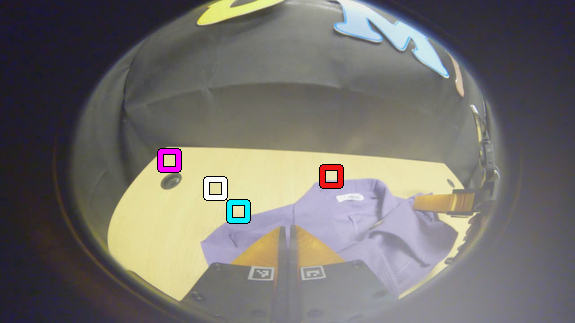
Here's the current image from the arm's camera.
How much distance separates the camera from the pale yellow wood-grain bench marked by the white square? Depth: 24.9 cm.
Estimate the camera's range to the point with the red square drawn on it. Somewhere near 29.7 cm.
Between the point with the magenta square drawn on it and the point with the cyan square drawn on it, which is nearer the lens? I'd say the point with the cyan square drawn on it.
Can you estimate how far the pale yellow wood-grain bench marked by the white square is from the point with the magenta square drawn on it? I get 21.6 cm.
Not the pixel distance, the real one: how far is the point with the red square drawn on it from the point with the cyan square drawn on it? ~20.2 cm
